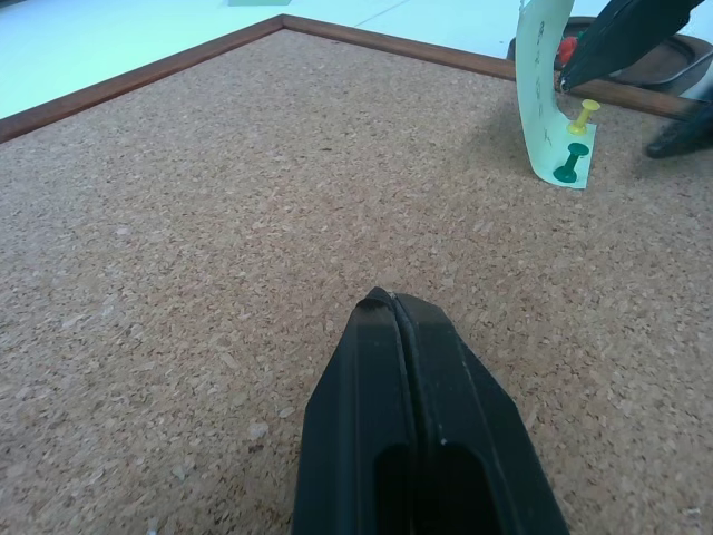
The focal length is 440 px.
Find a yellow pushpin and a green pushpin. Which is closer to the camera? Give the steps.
Yellow pushpin: pixel (577, 127), depth ~ 17.3 cm
Green pushpin: pixel (565, 173), depth ~ 15.2 cm
Depths: 15.2 < 17.3
Answer: green pushpin
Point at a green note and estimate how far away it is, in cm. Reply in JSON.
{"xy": [543, 17], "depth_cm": 13.4}
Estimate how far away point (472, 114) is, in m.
0.190
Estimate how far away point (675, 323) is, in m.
0.109
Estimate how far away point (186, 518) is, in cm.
8.1
